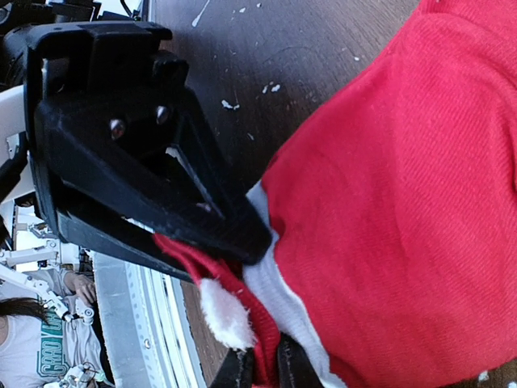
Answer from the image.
Which one, up or down in the camera frame, makes the tool point straight at the red cloth at x=390, y=190? up
is the red cloth at x=390, y=190 left of the jaws
(Y/N) N
